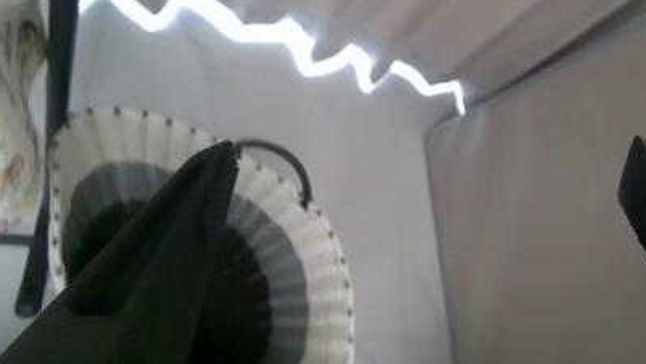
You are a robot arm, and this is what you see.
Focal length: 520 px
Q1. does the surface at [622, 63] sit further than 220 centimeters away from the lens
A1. no

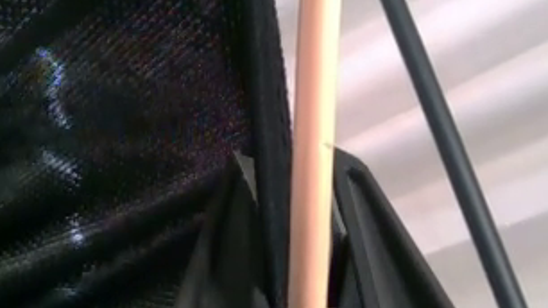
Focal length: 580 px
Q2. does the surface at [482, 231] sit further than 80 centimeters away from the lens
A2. no

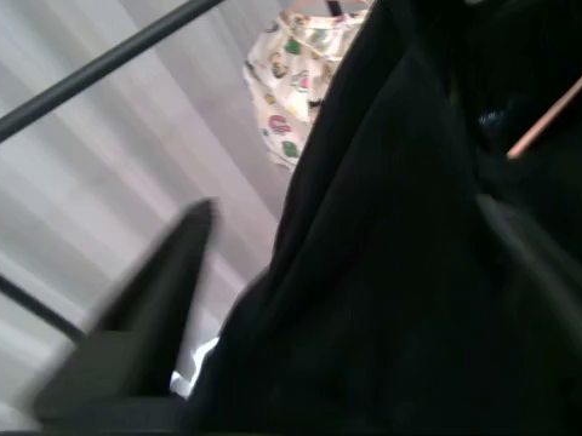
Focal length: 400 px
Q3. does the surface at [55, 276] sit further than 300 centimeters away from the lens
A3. no

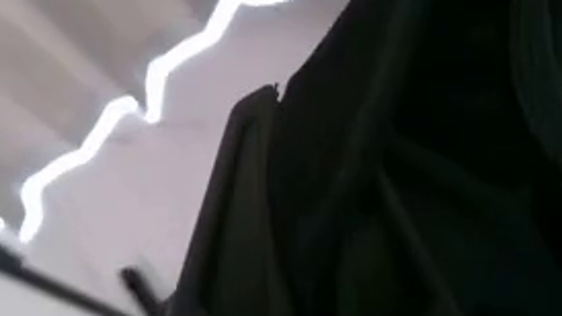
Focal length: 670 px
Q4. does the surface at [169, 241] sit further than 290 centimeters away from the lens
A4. no

